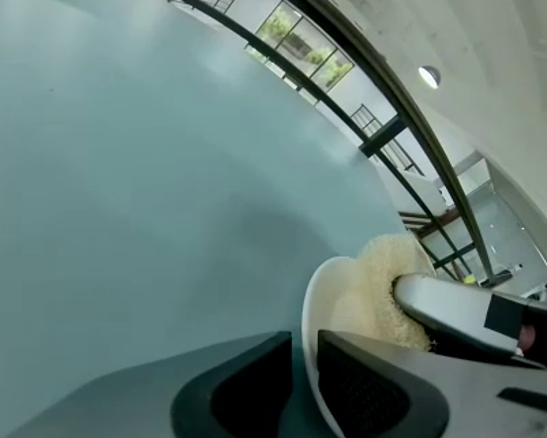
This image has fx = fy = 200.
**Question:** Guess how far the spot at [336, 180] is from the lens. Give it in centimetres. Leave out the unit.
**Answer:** 32.7

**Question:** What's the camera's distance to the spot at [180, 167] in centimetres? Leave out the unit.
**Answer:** 14.3

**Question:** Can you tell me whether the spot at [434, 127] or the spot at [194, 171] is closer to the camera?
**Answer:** spot at [194, 171]

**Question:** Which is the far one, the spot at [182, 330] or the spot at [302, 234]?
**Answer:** spot at [302, 234]

